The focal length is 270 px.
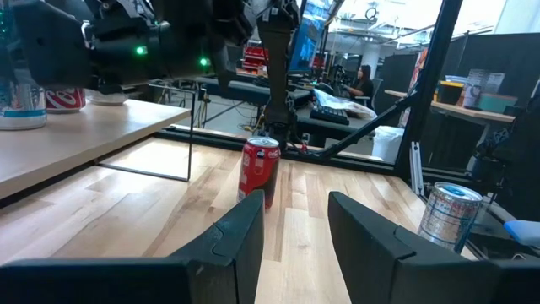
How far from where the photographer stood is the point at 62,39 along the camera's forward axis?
20.9cm

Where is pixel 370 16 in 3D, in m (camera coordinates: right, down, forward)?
(1.539, -2.159, 4.243)

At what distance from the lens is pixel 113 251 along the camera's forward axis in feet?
1.116

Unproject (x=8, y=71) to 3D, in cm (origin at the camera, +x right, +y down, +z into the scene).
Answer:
(-26.4, -8.3, 27.2)

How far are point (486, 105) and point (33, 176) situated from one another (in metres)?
2.733

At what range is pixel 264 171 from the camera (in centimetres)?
44.9

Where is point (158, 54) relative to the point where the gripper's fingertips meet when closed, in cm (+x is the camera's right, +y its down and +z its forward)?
(-12.3, -11.8, 15.9)

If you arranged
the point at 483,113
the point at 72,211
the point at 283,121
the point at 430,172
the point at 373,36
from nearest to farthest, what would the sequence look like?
the point at 72,211
the point at 283,121
the point at 430,172
the point at 483,113
the point at 373,36

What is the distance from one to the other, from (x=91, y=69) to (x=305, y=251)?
13.38 inches

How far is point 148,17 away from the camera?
27.8 cm

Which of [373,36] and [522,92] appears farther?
[373,36]

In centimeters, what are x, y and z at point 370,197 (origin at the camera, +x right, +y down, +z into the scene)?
(22.1, 9.6, 61.4)

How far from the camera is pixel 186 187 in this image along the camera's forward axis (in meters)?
0.532

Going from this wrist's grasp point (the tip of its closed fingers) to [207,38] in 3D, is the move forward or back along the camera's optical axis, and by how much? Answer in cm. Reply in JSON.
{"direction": "forward", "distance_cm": 16.1}

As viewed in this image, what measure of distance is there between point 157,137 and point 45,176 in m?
0.606

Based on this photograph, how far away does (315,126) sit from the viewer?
969mm

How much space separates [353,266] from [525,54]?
2885mm

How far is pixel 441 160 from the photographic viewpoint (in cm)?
259.9

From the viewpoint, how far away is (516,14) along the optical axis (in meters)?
3.127

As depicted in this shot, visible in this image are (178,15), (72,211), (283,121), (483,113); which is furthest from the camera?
(483,113)

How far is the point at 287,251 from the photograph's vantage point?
0.391 m

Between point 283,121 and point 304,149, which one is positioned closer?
point 283,121

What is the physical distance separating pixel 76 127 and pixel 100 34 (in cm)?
11.7

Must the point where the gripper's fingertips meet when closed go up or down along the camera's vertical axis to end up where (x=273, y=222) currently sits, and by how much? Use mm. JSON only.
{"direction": "down", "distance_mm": 94}

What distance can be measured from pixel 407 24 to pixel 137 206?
4834 mm

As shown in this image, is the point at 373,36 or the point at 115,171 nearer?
the point at 115,171

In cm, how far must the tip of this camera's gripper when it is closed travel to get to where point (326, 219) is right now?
40.6
